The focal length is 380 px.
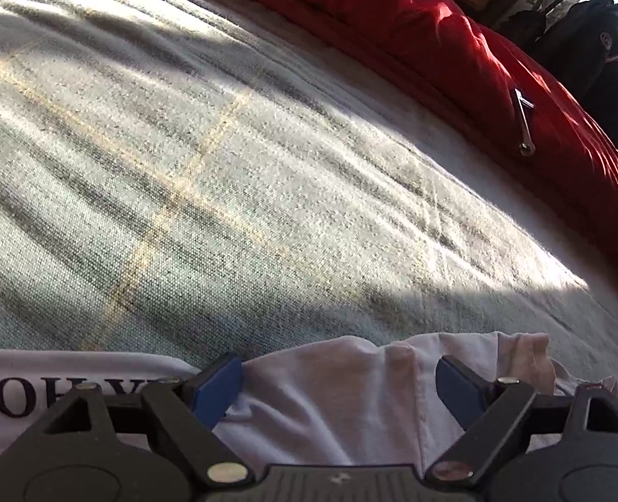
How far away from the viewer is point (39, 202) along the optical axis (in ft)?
0.455

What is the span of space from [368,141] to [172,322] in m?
0.234

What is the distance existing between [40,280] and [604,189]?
721 mm

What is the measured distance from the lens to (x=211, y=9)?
32.8 centimetres

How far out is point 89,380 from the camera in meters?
0.113

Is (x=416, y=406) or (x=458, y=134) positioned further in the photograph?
(x=458, y=134)

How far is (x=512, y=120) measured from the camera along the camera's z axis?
18.59 inches

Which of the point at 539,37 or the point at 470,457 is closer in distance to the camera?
the point at 470,457

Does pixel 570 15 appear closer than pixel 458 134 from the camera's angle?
No

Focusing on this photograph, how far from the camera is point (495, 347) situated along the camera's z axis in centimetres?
23.8

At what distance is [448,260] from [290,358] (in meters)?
0.169

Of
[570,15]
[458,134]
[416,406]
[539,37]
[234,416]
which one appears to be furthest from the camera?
[539,37]

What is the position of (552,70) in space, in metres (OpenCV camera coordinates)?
(0.840, -0.655, 1.039)

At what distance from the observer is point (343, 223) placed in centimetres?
23.8

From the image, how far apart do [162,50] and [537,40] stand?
1612 millimetres

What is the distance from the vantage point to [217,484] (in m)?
0.055

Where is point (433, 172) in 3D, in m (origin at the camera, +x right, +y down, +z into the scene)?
(0.119, -0.077, 0.350)

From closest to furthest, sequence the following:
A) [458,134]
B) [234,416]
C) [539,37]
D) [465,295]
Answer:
1. [234,416]
2. [465,295]
3. [458,134]
4. [539,37]

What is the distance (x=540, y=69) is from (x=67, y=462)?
95.0cm

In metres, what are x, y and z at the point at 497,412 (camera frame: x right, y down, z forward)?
(0.044, 0.038, 0.076)

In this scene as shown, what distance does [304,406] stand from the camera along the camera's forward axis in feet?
0.484

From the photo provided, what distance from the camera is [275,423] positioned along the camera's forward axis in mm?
138

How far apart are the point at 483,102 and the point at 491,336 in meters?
0.363
